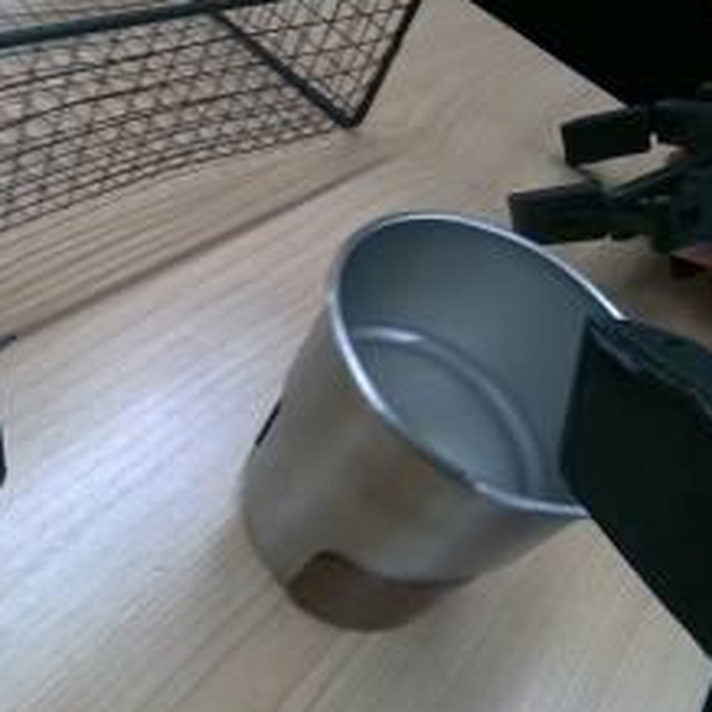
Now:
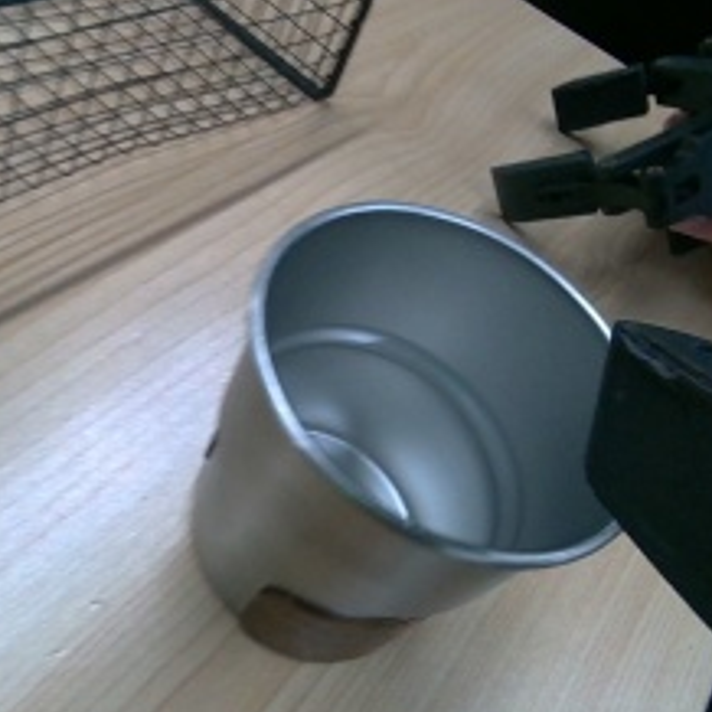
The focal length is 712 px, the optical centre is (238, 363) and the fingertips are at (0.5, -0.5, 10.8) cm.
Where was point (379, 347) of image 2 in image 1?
[421, 347]
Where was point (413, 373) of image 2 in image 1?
[449, 372]
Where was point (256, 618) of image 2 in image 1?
[304, 588]
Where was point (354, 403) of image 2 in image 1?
[395, 396]
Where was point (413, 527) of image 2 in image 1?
[471, 478]
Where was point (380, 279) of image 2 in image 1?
[426, 282]
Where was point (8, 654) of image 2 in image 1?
[81, 610]
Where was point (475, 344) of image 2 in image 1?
[507, 345]
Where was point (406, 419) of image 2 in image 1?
[442, 413]
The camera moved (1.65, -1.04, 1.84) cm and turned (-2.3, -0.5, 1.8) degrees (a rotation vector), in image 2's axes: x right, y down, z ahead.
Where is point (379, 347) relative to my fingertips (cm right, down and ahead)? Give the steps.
Same point in image 1: (421, 347)
Lens distortion: small
Without the rotation = (421, 347) rotated by (2.3, 0.5, -1.8) degrees = (427, 312)
Shift in x = 427 - 379 = 48 px
Pixels from centre = 427 - 238 = 189 px
Depth = (focal length * move right - pixels from centre * move ahead) / shift = (712 * 1.65 - 189 * 1.84) / 48 = (1174.8 - 347.76) / 48 = 827.04 / 48 = 17.2 cm
Right of the camera = (x - centre x) * depth / focal length = (379 - 238) * 17.2 / 712 = 3.4 cm
Down from the camera = (y - centre y) * depth / focal length = (347 - 363) * 17.2 / 712 = -0.4 cm
From the fingertips = (right, down, depth) - fingertips = (3.4, -0.4, 17.2) - (0.5, -0.5, 10.8) = (2.9, 0.1, 6.4) cm
Would the fingertips close on that exact spot? no
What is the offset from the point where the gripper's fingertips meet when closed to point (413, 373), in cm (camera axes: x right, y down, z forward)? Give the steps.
Same point in image 1: (449, 372)
Lens distortion: small
Without the rotation = (449, 372) rotated by (2.3, 0.5, -1.8) degrees = (456, 337)
Shift in x = 456 - 413 = 43 px
Pixels from centre = 456 - 238 = 218 px
Depth = (focal length * move right - pixels from centre * move ahead) / shift = (712 * 1.65 - 218 * 1.84) / 43 = (1174.8 - 401.12) / 43 = 773.68 / 43 = 18.0 cm
Right of the camera = (x - centre x) * depth / focal length = (413 - 238) * 18.0 / 712 = 4.4 cm
Down from the camera = (y - centre y) * depth / focal length = (373 - 363) * 18.0 / 712 = 0.3 cm
From the fingertips = (right, down, depth) - fingertips = (4.4, 0.3, 18.0) - (0.5, -0.5, 10.8) = (3.9, 0.8, 7.2) cm
Would the fingertips close on that exact spot? no
